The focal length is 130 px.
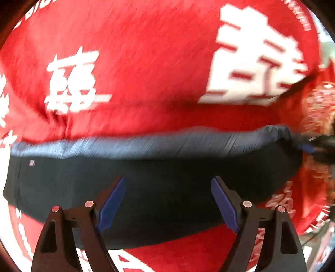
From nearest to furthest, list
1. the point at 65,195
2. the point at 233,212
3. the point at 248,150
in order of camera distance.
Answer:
the point at 233,212 → the point at 65,195 → the point at 248,150

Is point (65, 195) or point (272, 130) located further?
point (272, 130)

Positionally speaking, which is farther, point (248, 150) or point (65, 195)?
point (248, 150)

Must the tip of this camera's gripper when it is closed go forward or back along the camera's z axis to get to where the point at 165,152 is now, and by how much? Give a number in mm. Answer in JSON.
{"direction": "forward", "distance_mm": 101}

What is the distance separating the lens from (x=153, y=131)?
25.2 cm

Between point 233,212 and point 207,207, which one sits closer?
point 233,212

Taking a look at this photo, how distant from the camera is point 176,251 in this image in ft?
0.53

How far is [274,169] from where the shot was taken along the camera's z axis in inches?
9.00

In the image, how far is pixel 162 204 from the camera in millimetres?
194

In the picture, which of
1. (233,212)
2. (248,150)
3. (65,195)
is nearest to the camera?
(233,212)

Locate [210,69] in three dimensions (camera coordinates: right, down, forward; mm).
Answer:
(79, -136, 207)

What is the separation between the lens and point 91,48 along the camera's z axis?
14.5cm

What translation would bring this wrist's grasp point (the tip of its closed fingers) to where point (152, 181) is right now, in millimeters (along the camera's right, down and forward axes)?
(-27, 32, 79)

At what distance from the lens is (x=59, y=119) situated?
241mm

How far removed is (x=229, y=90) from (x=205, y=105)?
6.6 centimetres

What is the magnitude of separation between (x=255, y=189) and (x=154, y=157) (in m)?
0.22

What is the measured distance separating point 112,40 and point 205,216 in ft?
1.09

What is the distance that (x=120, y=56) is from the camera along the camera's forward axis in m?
0.17

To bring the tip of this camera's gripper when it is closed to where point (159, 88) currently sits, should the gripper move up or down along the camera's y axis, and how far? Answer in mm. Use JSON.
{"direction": "up", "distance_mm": 131}

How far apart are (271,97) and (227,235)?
1.237 ft

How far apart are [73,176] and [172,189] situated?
0.632 feet

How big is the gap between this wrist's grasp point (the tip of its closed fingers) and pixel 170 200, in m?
0.09

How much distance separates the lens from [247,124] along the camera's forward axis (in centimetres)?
28.7

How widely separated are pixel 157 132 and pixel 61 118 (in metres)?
0.26

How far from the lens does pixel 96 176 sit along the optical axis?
0.20 metres

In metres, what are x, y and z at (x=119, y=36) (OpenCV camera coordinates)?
(-0.078, -0.166, 0.142)

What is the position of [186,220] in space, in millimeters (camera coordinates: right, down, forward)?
(31, 131, 185)
